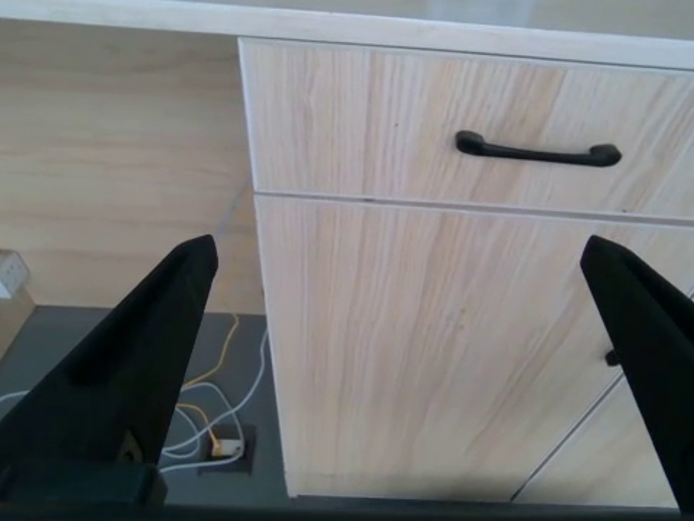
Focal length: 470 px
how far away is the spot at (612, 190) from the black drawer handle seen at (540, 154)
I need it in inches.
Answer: 3 inches
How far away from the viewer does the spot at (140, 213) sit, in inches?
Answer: 46 inches
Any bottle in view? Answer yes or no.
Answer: no
